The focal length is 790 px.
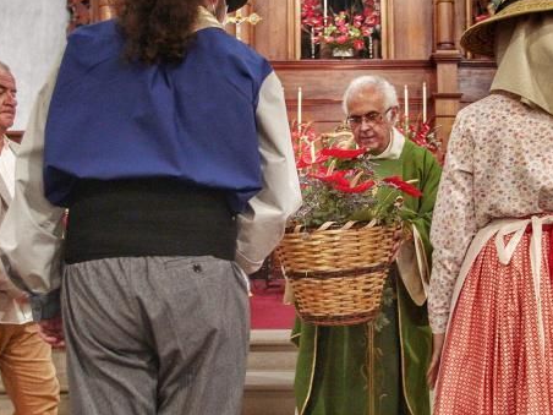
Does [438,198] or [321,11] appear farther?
[321,11]

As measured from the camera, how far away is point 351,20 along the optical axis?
749cm

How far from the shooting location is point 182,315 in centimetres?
160

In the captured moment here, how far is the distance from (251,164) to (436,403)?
2.92 feet

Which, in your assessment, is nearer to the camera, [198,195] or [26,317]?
[198,195]

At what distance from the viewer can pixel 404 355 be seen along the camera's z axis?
10.2ft

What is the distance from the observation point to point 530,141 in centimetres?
203

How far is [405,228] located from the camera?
2.63 m

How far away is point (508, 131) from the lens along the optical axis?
2.06 meters

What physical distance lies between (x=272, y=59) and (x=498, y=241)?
5.55 m

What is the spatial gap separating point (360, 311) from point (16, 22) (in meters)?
6.34

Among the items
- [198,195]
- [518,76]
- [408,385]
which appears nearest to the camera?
[198,195]

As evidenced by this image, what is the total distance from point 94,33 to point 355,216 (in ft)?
3.17

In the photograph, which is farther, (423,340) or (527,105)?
(423,340)

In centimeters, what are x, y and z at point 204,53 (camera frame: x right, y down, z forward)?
(-15, -32, 168)

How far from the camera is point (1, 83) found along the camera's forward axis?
3.15 meters

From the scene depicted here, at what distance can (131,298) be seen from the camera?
160 cm

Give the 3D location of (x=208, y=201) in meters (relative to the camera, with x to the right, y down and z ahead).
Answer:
(-0.14, -0.01, 1.66)

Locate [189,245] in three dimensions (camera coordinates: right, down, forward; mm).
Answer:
(-176, 78, 1632)

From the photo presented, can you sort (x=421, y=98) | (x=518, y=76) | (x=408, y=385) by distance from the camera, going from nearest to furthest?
1. (x=518, y=76)
2. (x=408, y=385)
3. (x=421, y=98)

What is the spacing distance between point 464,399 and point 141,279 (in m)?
0.95

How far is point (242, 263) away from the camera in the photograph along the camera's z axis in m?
1.82

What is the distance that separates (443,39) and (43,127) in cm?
573
